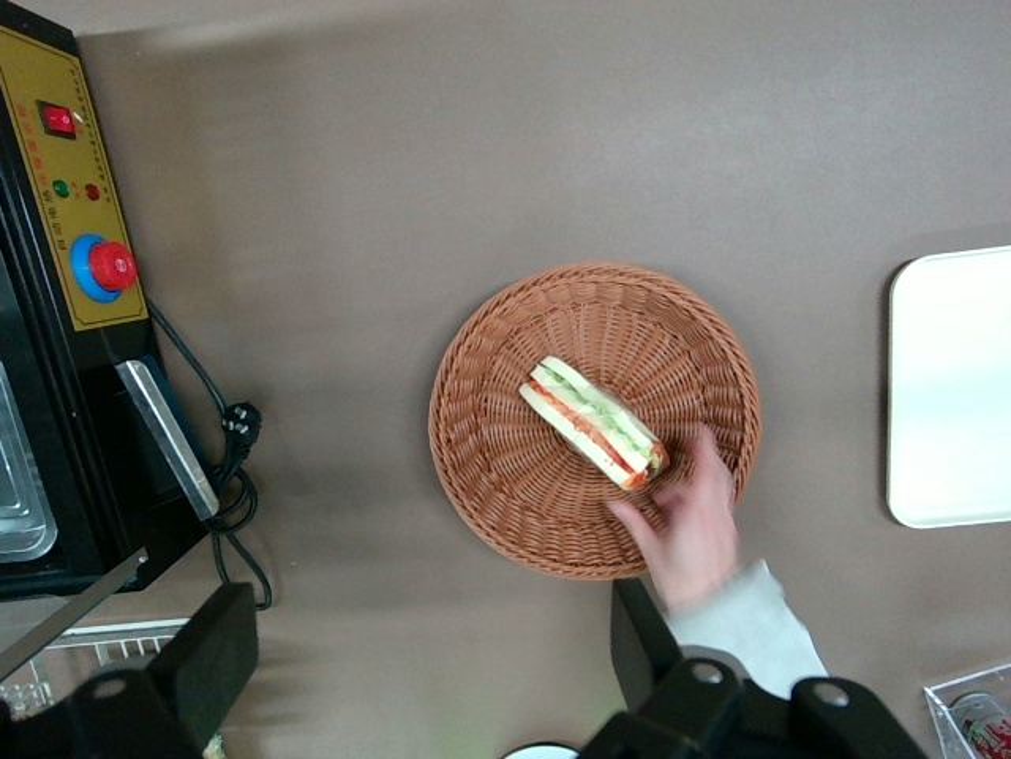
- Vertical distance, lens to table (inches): 23
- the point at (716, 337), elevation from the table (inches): 2
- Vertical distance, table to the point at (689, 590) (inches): 6
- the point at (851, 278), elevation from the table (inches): 0
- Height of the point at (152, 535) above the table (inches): 4
